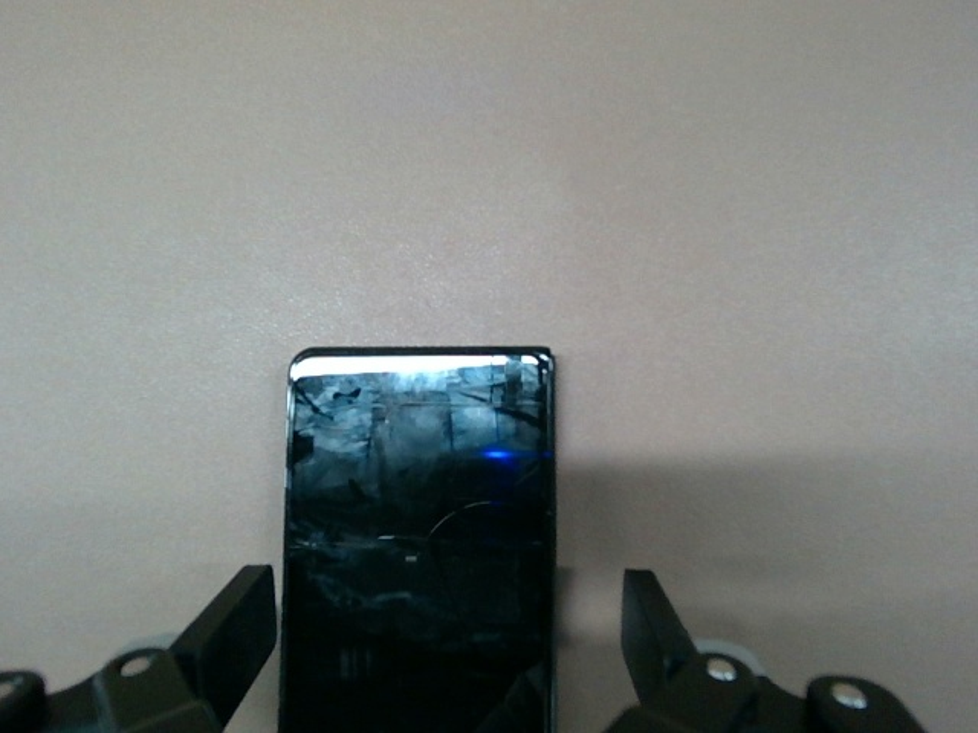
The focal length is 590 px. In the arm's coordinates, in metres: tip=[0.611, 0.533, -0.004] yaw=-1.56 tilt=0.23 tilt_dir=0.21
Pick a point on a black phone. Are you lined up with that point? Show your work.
Black phone: at (422, 503)
Where the gripper would land: (453, 584)
Gap right in the image ≈ -0.007 m
Gap up in the image ≈ 0.024 m
Image right, in the arm's axes = (cos(yaw), sin(yaw)) = (cos(-1.56), sin(-1.56)) = (0.011, -1.000)
Image up, in the arm's axes = (-sin(yaw), cos(yaw)) = (1.000, 0.011)
Move = gap right * image right + gap up * image up = -0.007 * (0.011, -1.000) + 0.024 * (1.000, 0.011) = (0.024, 0.007) m
Target = tip + move = (0.611, 0.533) + (0.024, 0.007) = (0.635, 0.540) m
Distance to move = sqrt(0.024^2 + 0.007^2) = 0.025 m
Lined up (within 0.02 m)? 0.025 >= 0.02, so no
